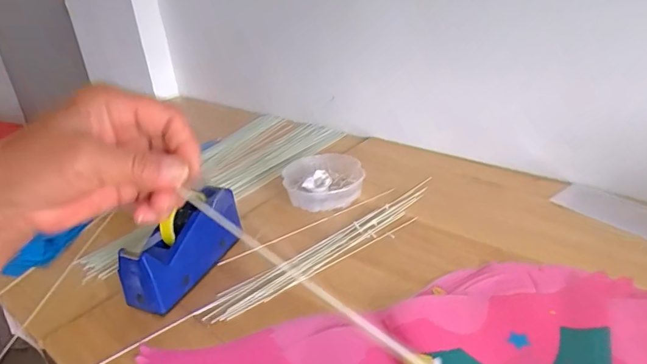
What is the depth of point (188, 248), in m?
0.66
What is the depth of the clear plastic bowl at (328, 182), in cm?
87.1
